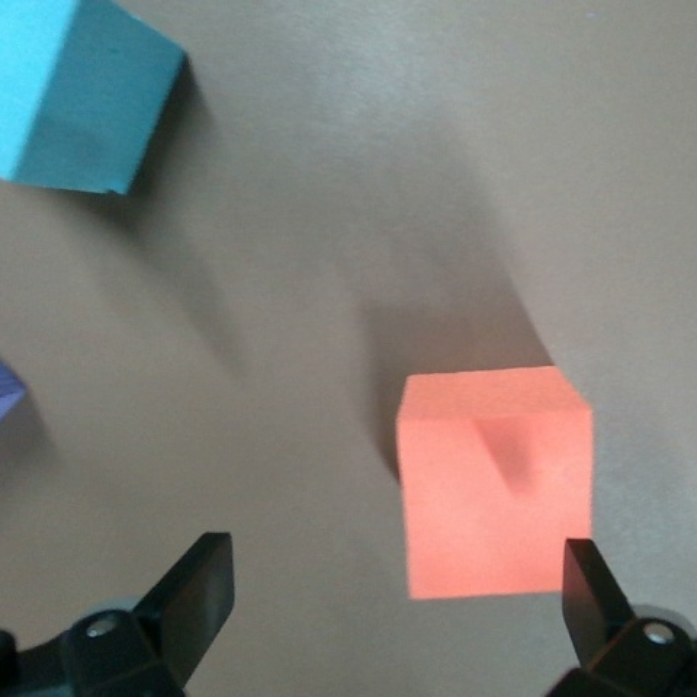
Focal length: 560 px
Prompt: If a spotlight crossed the photo starting at the left edge, would it light the orange block at <492, 442> after or before lighting the centre?
Response: after

Prompt: Sweeping the blue block at <70, 79> closer to the orange block at <492, 442>: fingers go on which side of the blue block at <70, 79>, left or right, in the camera view?
Response: left

Prompt: Measuring distance in pixels from the image's bottom edge, which of the orange block at <492, 442> or the blue block at <70, 79> is closer?
Response: the orange block

Prompt: Reading the picture upward from its lower edge, which comes last, the blue block at <70, 79> or the orange block at <492, 442>?
Response: the blue block

